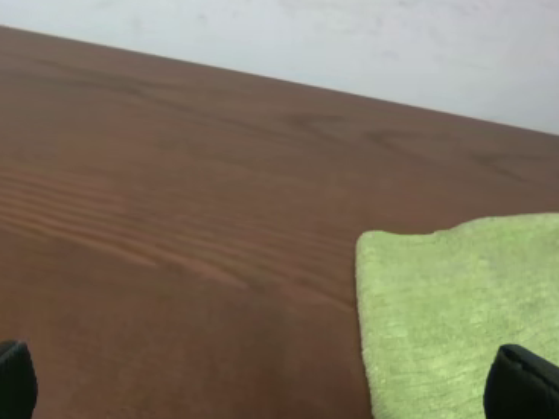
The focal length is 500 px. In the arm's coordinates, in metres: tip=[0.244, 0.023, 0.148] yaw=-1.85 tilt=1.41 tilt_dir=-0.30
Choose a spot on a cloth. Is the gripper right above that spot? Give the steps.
Cloth: pixel (535, 281)
Going straight down, the gripper lands: below the image
Error right in the image ≈ 0.236 m
Error up in the image ≈ 0.209 m
Image right, in the arm's axes = (cos(yaw), sin(yaw)) = (cos(-1.85), sin(-1.85)) = (-0.276, -0.961)
Image up, in the arm's axes = (-sin(yaw), cos(yaw)) = (0.961, -0.276)
Move = error right · image right + error up · image up = 0.236 · (-0.276, -0.961) + 0.209 · (0.961, -0.276) = (0.136, -0.284) m
Target = tip + move = (0.244, 0.023) + (0.136, -0.284) = (0.380, -0.261) m
Length of the move = √(0.136² + (-0.284)²) = 0.315 m
Lined up (within 0.02 m)? 0.315 ≥ 0.02, so no
